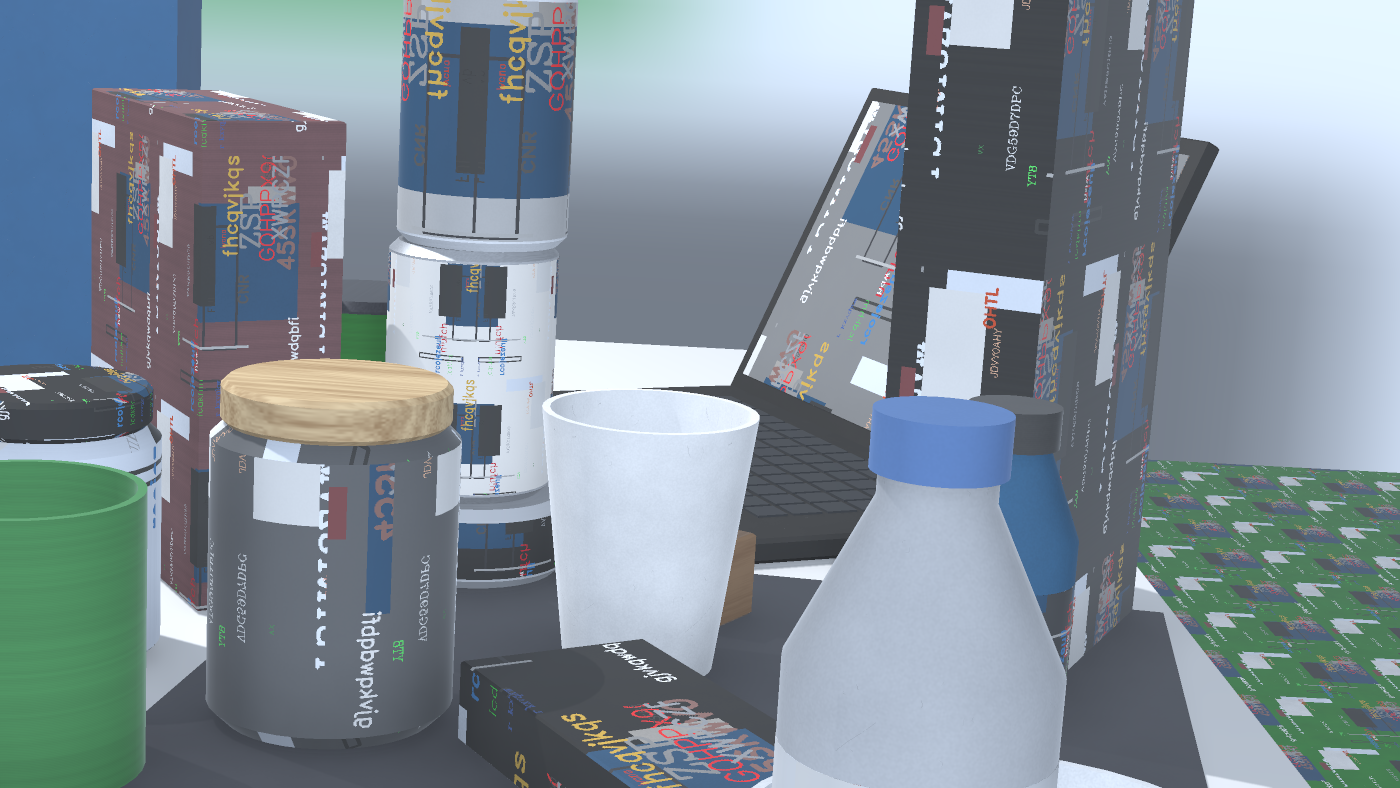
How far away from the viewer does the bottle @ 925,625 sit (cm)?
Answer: Depth: 44.0 centimetres.
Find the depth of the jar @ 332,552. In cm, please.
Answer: It's 72.1 centimetres away.
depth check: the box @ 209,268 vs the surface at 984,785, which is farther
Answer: The box @ 209,268.
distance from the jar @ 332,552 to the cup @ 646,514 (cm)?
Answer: Around 13.0 centimetres.
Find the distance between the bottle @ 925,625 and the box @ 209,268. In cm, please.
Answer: 48.8 centimetres
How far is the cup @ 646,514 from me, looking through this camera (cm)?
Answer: It's 80.1 centimetres away.
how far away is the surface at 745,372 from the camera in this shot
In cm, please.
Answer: Around 134.3 centimetres.
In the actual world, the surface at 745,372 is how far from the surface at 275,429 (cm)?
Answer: Straight line: 64.8 centimetres.
